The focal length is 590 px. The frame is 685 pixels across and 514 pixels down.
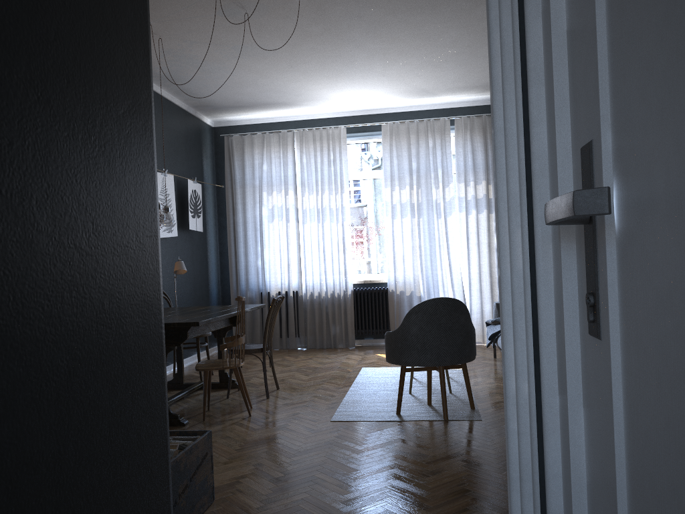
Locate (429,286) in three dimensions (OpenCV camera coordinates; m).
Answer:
(1.06, 0.24, 7.28)

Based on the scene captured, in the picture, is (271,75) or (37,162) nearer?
(37,162)

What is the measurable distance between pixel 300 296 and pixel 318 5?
388cm

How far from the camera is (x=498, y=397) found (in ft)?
14.7

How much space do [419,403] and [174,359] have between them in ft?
8.94

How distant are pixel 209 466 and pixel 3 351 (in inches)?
60.3

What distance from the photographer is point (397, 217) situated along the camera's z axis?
288 inches

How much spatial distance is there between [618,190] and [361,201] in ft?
23.9

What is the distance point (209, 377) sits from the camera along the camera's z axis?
4436 mm

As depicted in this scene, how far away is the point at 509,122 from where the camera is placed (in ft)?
2.61

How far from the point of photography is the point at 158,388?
204 centimetres

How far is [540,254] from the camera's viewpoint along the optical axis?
0.77m

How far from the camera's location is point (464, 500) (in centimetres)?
259

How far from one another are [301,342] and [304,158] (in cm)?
234

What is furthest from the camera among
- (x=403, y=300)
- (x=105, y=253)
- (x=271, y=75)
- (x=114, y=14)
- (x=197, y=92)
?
(x=403, y=300)

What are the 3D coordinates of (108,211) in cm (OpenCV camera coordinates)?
(-70, -16, 176)

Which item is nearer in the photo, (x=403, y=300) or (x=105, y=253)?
(x=105, y=253)

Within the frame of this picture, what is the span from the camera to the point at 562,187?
71cm

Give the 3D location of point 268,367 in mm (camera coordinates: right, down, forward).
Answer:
(-785, 1067, 6296)

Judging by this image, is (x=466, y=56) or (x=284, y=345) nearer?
(x=466, y=56)

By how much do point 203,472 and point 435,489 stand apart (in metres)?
1.05

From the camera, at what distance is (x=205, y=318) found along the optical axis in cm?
405

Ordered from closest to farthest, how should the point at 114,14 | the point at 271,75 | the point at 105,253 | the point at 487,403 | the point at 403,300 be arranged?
the point at 105,253 < the point at 114,14 < the point at 487,403 < the point at 271,75 < the point at 403,300
